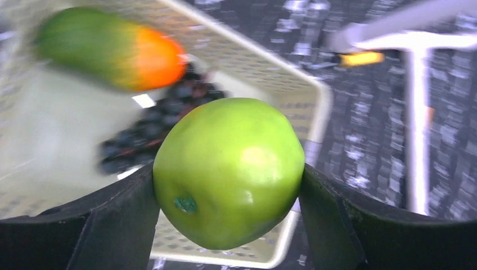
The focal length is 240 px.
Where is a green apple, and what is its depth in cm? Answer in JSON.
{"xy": [227, 171], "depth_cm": 10.0}
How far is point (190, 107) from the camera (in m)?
0.267
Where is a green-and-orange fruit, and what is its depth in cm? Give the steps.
Location: (112, 48)
Opposite edges: (100, 80), (123, 18)
Size in the image = √((123 - 100)² + (80 - 18)²) = 66 px
True size ≈ 6.0 cm
Distance = focal length × true size / size in the image = 240 × 6.0 / 66 = 21.8 cm
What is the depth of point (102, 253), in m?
0.077
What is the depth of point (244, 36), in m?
0.321
